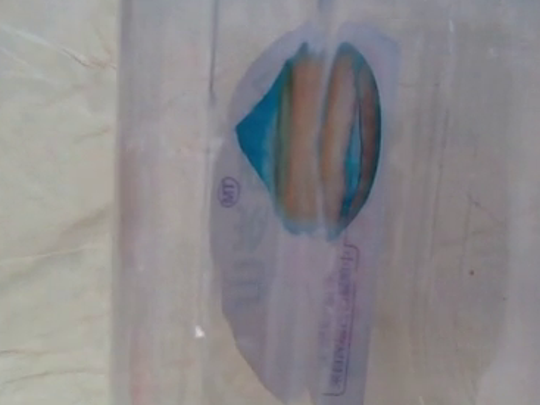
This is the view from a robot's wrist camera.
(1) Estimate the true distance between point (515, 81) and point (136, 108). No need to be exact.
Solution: 9 cm
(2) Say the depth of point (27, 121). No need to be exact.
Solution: 14 cm
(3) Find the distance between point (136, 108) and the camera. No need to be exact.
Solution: 14 cm
